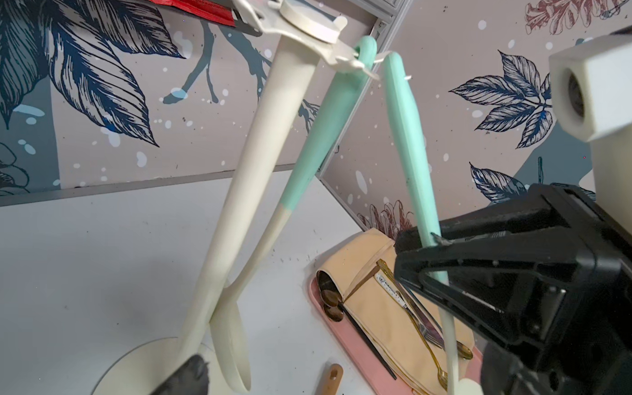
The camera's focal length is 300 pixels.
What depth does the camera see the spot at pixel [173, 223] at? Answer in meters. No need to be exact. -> 0.54 m.
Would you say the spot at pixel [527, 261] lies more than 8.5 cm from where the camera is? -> yep
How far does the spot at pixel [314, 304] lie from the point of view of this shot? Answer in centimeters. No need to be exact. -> It's roughly 53 cm from the lens.
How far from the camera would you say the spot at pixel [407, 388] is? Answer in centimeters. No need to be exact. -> The depth is 49 cm.
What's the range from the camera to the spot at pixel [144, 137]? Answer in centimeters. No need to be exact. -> It's about 57 cm away.
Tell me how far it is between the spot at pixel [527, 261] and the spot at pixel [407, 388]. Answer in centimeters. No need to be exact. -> Estimated: 45 cm.
